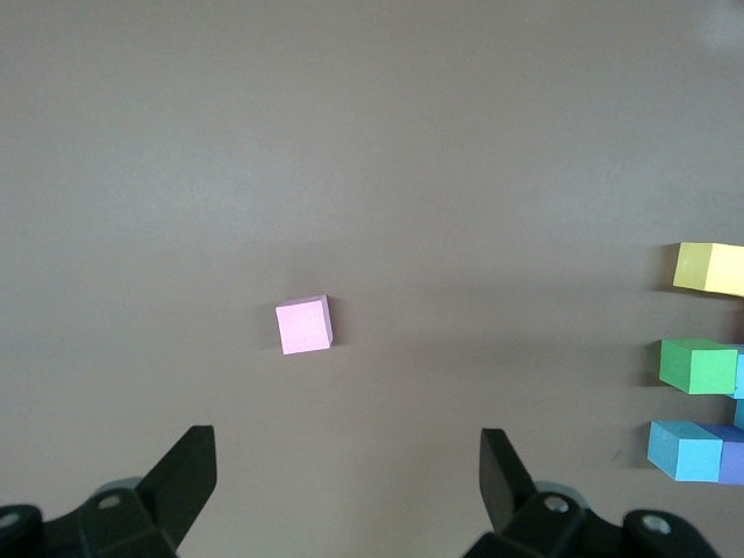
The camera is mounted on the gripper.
How far is the pink block beyond where the jaws currently end, along the gripper axis, in meters?
=> 0.406
Is the pointing axis of your fingers within 0.05 meters of the pink block? Return a boolean.
=> false
